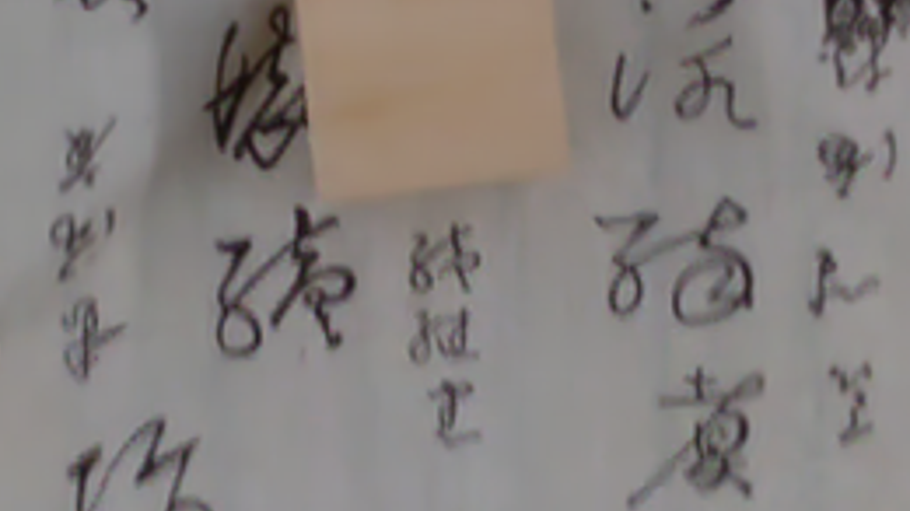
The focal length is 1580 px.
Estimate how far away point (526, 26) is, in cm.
37.2
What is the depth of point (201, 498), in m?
0.432
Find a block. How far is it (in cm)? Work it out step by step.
Location: (425, 8)
Edge pixels: (305, 75), (553, 49)
Apparent span = √((553 − 305)² + (75 − 49)²) = 249 px
Actual span ≈ 5.9 cm
Distance = focal length × actual span ÷ apparent span = 1580 × 5.9 ÷ 249 = 37.4 cm
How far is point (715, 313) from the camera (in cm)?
42.4
